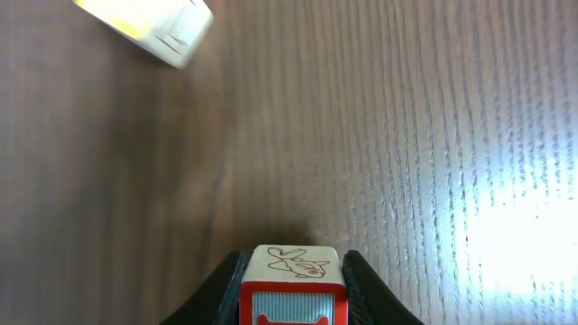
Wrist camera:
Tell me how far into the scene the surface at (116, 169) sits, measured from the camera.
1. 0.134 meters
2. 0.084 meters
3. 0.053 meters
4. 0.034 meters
1
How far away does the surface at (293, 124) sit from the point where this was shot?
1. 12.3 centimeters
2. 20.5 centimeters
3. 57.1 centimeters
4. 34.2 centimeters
1
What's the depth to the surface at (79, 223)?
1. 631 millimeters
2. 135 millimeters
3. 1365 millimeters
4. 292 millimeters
2
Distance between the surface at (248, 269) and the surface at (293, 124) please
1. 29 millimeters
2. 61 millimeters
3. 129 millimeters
2
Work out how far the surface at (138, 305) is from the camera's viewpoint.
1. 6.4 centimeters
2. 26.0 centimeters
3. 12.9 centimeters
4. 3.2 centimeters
3
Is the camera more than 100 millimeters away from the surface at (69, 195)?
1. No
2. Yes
2
